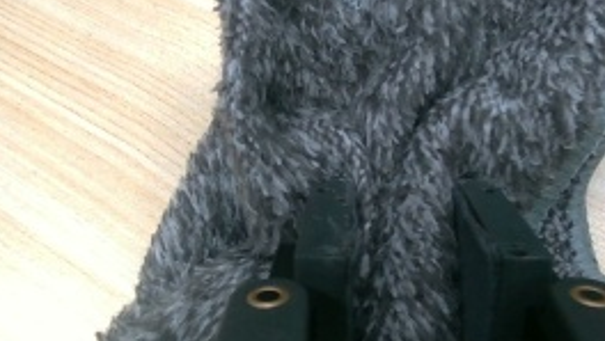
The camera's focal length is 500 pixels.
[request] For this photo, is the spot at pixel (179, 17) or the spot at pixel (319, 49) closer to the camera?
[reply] spot at pixel (319, 49)
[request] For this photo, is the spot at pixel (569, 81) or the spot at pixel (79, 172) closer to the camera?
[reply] spot at pixel (569, 81)
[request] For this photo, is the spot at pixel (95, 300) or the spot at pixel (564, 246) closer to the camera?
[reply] spot at pixel (564, 246)
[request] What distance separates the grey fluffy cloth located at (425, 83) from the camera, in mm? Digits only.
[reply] 112
